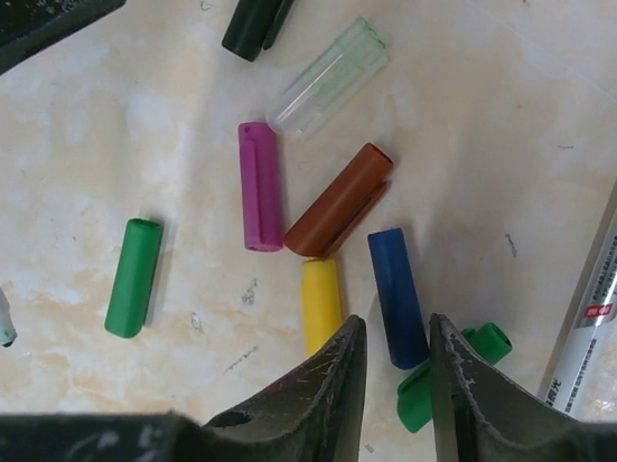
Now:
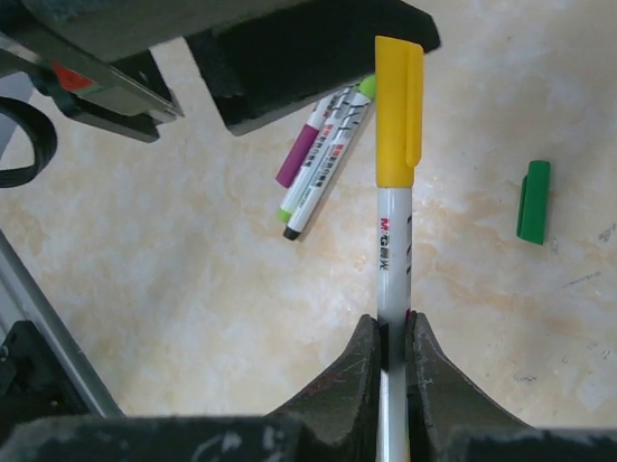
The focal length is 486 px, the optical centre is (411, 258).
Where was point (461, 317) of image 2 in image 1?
hidden
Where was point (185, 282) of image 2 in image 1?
out of view
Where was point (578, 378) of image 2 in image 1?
out of view
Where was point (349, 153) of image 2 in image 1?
out of view
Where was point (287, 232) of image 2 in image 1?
out of view
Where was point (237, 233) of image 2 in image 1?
out of view
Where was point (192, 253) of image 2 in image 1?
out of view
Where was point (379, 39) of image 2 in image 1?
out of view
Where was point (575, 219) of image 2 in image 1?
[208, 283]
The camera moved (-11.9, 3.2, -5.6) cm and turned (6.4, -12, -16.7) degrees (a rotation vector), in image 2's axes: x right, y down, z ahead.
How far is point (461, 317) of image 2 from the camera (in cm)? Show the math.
Same point in image 1: hidden, so can't triangulate
Depth: about 26.0 cm
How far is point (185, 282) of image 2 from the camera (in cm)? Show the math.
Same point in image 1: out of view, so can't triangulate
Depth: about 35.1 cm
